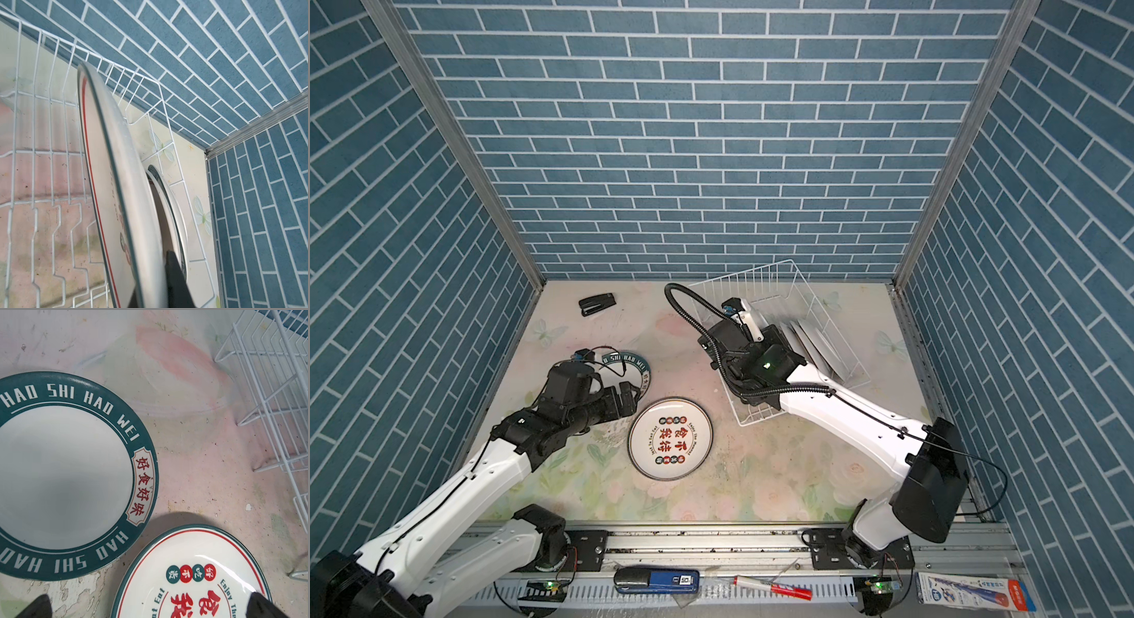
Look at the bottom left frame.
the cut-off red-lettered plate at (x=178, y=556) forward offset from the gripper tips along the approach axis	11 cm
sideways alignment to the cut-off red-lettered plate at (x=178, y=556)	right 4 cm
